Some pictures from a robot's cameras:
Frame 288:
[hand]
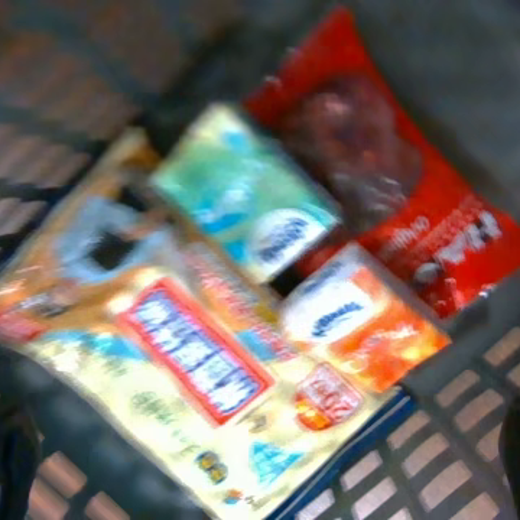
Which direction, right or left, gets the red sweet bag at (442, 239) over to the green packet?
Left.

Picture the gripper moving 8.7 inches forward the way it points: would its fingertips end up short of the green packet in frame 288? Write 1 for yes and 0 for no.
0

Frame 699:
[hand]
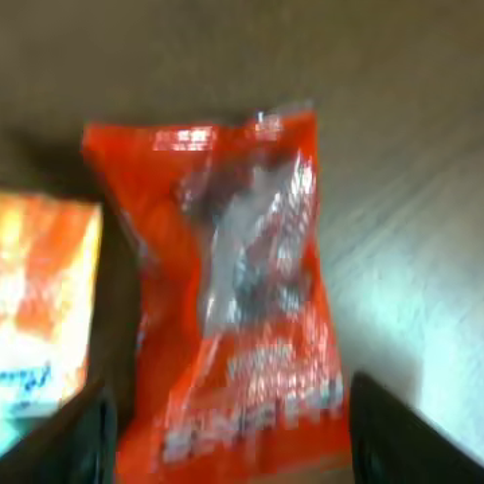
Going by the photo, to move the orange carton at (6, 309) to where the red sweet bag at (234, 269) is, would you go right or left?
Right.

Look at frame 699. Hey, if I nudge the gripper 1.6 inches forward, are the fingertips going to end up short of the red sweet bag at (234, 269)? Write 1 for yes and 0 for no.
1

